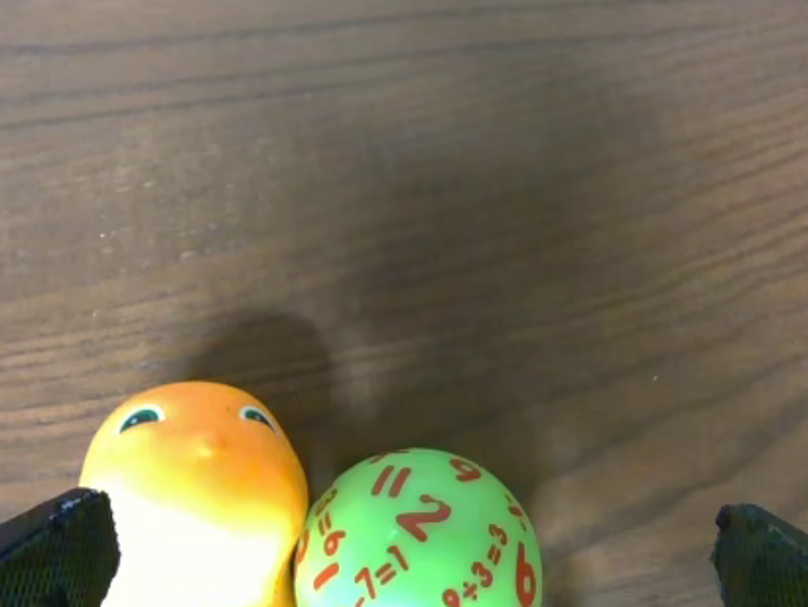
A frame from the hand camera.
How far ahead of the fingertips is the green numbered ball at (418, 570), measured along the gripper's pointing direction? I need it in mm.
36mm

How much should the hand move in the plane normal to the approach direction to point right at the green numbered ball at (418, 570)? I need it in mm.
2mm to the right / 42mm down

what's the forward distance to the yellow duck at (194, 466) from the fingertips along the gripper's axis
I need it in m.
0.052m

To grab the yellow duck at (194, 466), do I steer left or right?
Left

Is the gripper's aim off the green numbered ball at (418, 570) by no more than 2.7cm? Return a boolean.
False

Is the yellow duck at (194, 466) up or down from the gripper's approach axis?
Down

